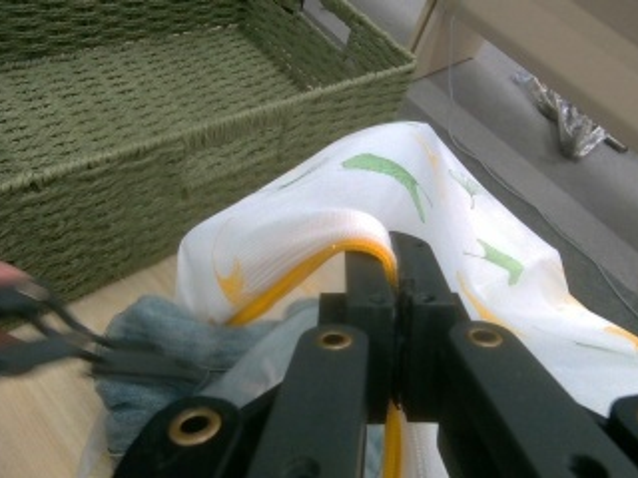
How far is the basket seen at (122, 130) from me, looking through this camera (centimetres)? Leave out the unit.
40.8
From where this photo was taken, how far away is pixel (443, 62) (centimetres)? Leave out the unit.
183.5
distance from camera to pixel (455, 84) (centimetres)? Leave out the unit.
186.9
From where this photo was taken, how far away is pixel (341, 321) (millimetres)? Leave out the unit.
82
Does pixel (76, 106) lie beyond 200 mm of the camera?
Yep.
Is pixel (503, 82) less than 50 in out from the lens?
Nope.
